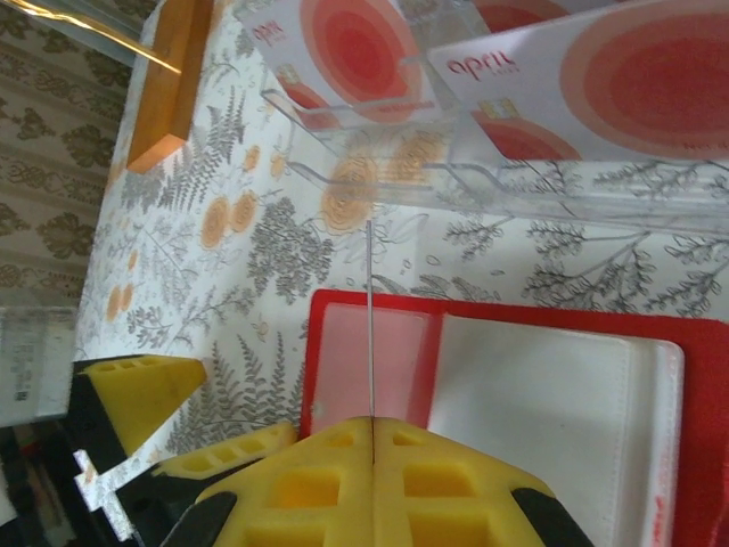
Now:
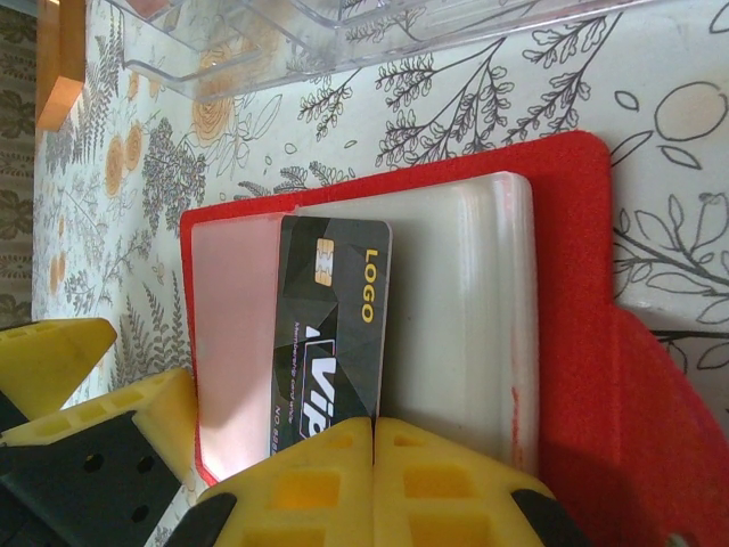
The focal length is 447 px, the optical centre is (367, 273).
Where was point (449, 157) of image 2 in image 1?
[597, 308]
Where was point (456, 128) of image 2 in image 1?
[602, 286]
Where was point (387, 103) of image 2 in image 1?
[537, 250]
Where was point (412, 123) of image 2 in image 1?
[561, 272]
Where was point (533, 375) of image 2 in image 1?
[672, 489]
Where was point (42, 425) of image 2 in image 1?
[186, 461]
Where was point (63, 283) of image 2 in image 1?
[125, 313]
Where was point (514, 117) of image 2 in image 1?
[654, 291]
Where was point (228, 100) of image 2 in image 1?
[366, 204]
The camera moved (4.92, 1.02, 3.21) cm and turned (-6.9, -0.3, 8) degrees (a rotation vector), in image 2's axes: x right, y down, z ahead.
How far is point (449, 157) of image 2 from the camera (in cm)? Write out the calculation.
Same point in image 1: (597, 308)
Lens distortion: small
Corrected for the turn = (597, 308) rotated by (6.9, 0.3, -8) degrees = (599, 222)
Parallax in x = 599 − 449 = 150 px
Pixels from centre = 599 − 367 = 232 px
Depth = (focal length × move right − pixels from centre × move ahead) / parallax = (447 × 4.92 − 232 × 3.21) / 150 = (2199.24 − 744.72) / 150 = 1454.52 / 150 = 9.7 cm
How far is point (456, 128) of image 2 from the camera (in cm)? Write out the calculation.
Same point in image 1: (602, 286)
Lens distortion: small
Corrected for the turn = (602, 286) rotated by (6.9, 0.3, -8) degrees = (603, 199)
Parallax in x = 603 − 456 = 147 px
Pixels from centre = 603 − 367 = 236 px
Depth = (focal length × move right − pixels from centre × move ahead) / parallax = (447 × 4.92 − 236 × 3.21) / 147 = (2199.24 − 757.56) / 147 = 1441.68 / 147 = 9.8 cm
